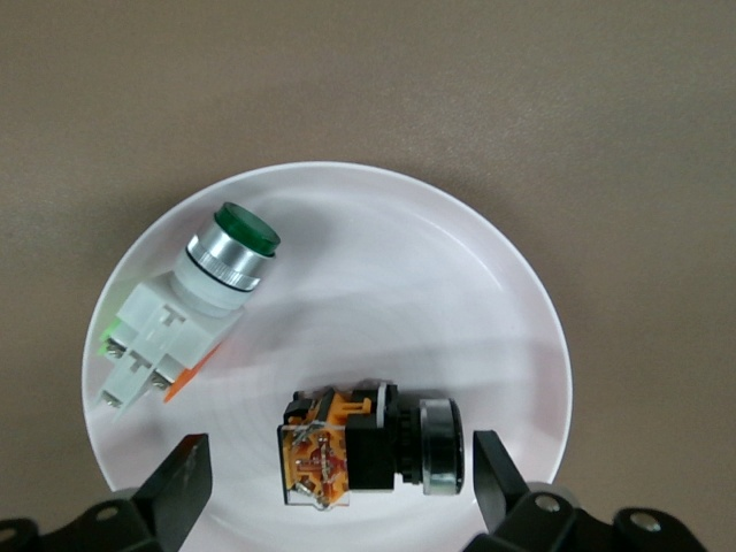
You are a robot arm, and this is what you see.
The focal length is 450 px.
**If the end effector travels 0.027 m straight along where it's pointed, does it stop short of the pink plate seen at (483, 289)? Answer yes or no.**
No.

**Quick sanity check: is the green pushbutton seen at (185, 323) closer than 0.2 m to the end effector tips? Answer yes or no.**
Yes.

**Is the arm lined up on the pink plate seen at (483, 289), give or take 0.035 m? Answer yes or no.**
No.

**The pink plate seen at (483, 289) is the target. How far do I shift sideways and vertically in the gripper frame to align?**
Right by 0.054 m, up by 0.054 m.

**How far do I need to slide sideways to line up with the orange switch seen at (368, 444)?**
Right by 0.010 m.

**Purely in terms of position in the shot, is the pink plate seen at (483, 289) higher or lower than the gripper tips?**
Higher.

